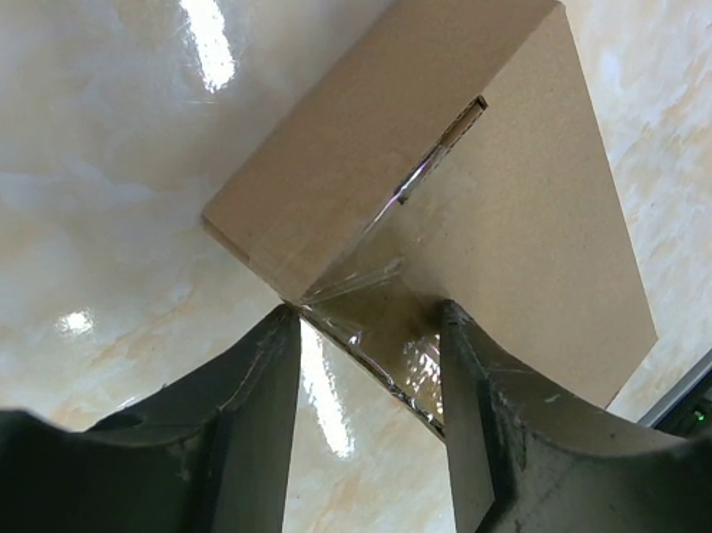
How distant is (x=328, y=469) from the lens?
0.757 ft

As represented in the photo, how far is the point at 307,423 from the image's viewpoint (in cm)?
21.2

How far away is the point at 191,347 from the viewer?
16.7 cm

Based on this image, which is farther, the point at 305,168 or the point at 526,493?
the point at 305,168

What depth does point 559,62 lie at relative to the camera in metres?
0.13

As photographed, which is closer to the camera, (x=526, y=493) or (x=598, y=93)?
(x=526, y=493)

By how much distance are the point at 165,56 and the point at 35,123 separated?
1.27 inches

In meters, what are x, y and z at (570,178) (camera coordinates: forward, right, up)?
(0.153, 0.060, 0.024)

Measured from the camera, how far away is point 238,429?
8.0 centimetres

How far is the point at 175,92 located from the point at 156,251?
1.64 inches

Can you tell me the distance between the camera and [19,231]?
0.416 feet

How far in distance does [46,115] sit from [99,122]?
0.43 inches

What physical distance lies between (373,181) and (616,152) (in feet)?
0.62

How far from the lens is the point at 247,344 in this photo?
0.11 m

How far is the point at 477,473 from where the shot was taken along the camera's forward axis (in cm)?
8.9

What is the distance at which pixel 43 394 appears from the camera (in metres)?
0.15

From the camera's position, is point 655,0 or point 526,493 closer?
point 526,493

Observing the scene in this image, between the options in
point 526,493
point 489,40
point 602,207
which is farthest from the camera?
point 602,207

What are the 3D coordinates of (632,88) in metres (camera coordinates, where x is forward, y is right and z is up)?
(0.249, 0.126, 0.081)

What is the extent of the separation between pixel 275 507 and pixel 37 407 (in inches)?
3.03

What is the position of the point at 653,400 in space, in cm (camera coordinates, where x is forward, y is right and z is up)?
(44.6, 23.9, -10.7)

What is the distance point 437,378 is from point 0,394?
112mm

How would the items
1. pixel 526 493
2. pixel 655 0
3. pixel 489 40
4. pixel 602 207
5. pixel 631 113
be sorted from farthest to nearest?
1. pixel 631 113
2. pixel 655 0
3. pixel 602 207
4. pixel 489 40
5. pixel 526 493
